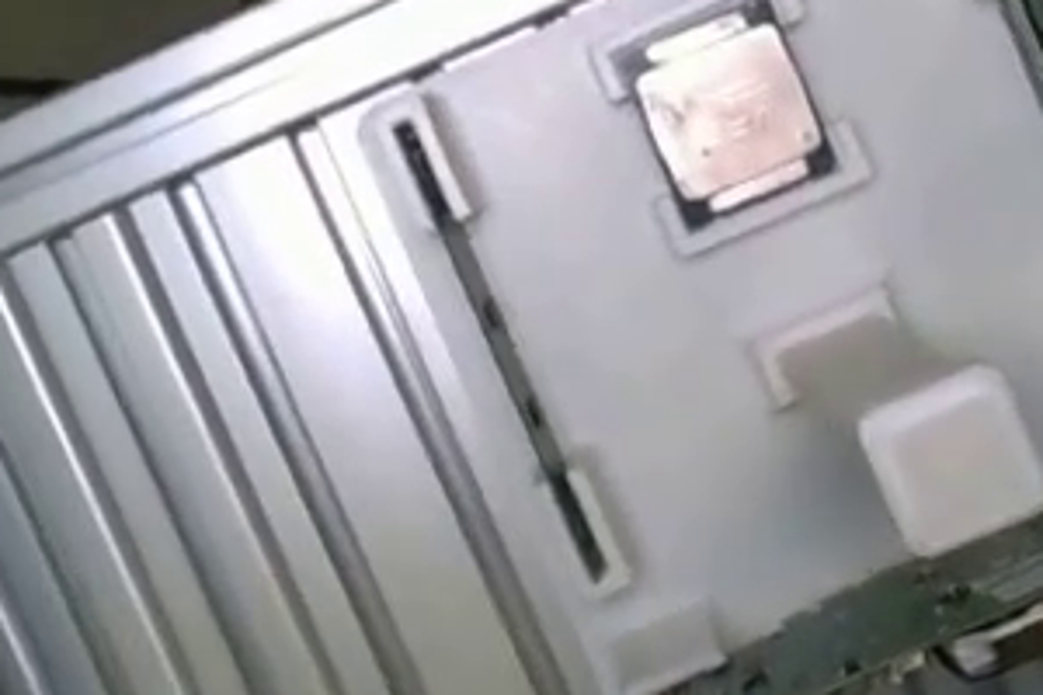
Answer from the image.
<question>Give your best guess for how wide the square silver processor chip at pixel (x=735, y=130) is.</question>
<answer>About 1.7 inches.</answer>
